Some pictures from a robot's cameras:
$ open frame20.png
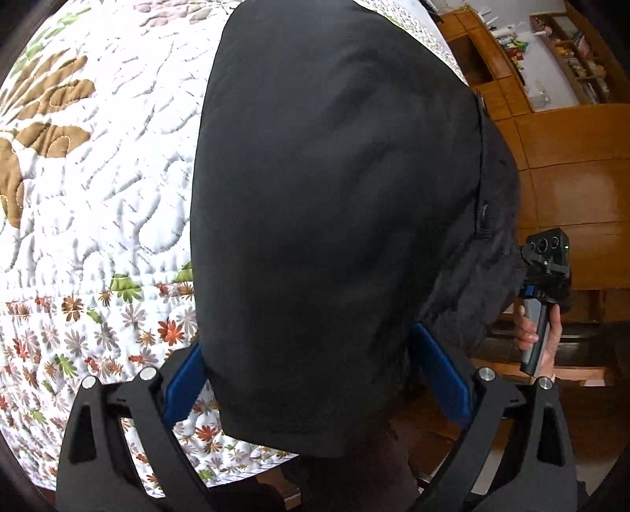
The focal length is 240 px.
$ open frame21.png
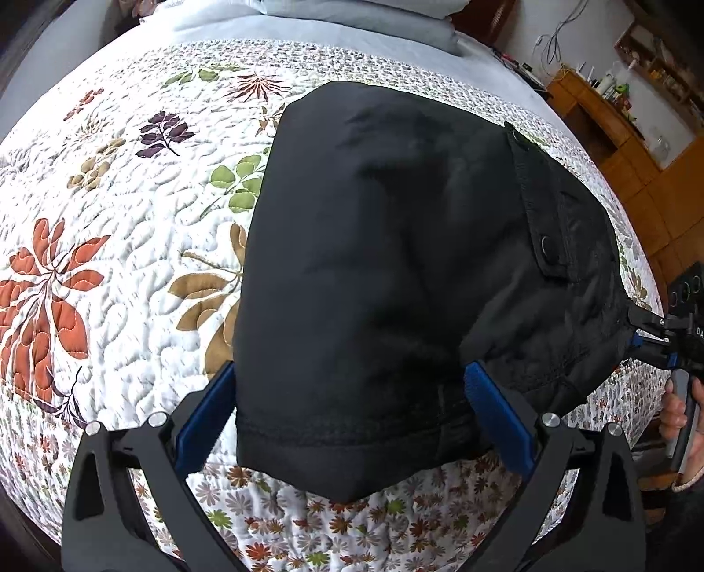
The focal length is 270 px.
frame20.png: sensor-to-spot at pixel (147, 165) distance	4.6 in
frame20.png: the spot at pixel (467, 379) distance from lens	2.6 in
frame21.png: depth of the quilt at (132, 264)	5.2 in
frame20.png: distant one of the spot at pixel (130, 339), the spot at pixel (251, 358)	the spot at pixel (130, 339)
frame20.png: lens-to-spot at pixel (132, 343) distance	4.3 in
